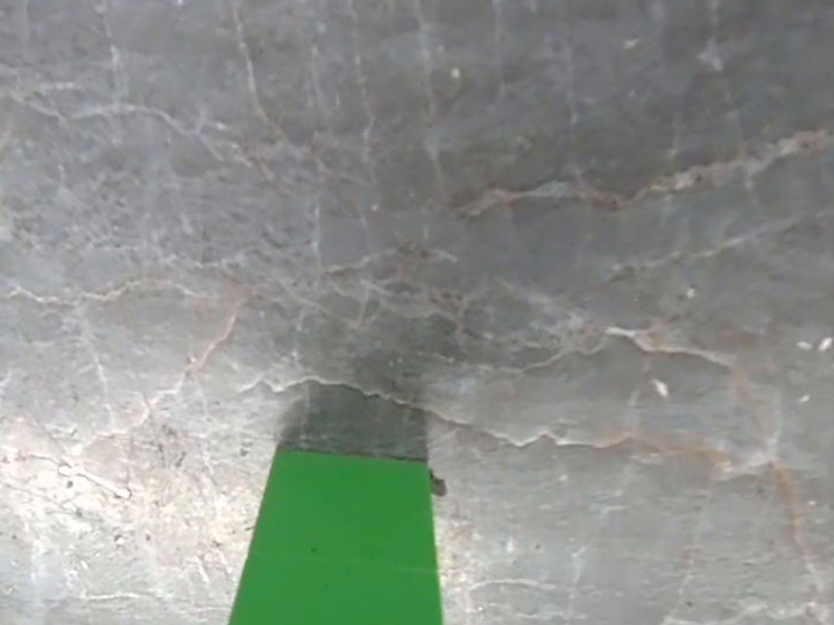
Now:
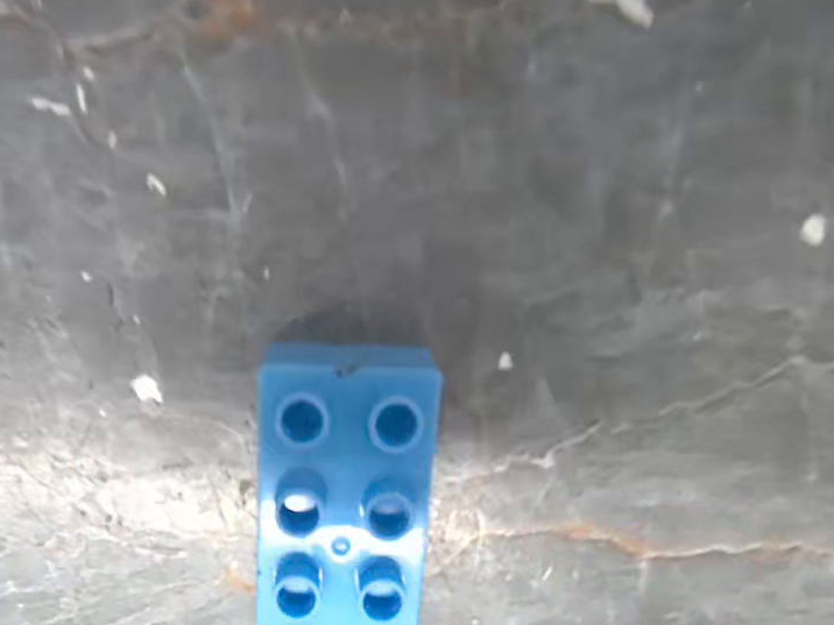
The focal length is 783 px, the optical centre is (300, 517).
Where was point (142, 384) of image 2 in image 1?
out of view
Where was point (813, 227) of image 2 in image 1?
out of view
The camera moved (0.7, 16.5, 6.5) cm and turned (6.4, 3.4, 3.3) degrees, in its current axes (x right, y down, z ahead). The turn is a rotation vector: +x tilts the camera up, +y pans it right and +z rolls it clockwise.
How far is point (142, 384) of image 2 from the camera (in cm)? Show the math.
Same point in image 1: out of view, so can't triangulate
Depth ≈ 15.5 cm
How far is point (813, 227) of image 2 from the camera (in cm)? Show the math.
Same point in image 1: out of view, so can't triangulate
Depth ≈ 14.1 cm
